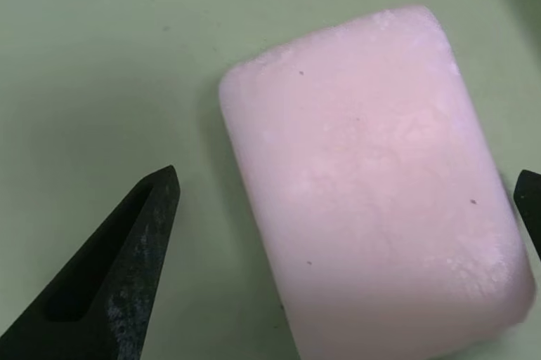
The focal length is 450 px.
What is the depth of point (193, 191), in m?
0.134
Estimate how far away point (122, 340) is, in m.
0.083
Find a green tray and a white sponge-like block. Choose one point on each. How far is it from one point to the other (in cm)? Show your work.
Green tray: pixel (50, 48), depth ~ 13.9 cm
White sponge-like block: pixel (382, 210), depth ~ 10.5 cm
Gap across the image ~ 10.9 cm
Depth gap = 13.9 - 10.5 = 3.4 cm
Total distance = sqrt(gap across the image**2 + depth gap**2) = sqrt(10.9**2 + 3.4**2) = 11.4 cm
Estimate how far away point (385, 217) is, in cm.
10.5
